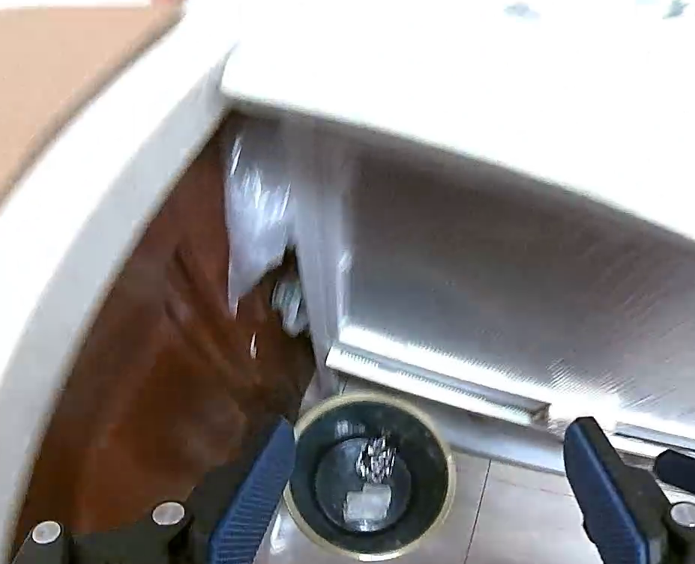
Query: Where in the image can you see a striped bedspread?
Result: I can't answer that: there isn't a striped bedspread in the photo.
Query: Let me know the depth of the white countertop at (519, 73). [centimetres]
Result: I'd say 19.9 cm.
Query: Tell me how far it is between point (67, 428) and point (396, 130). [centimetres]
Result: Roughly 20.5 cm in a straight line.
Query: Could you estimate how far point (384, 227) is from the camera in centimetres?
Result: I'd estimate 28.7 cm.
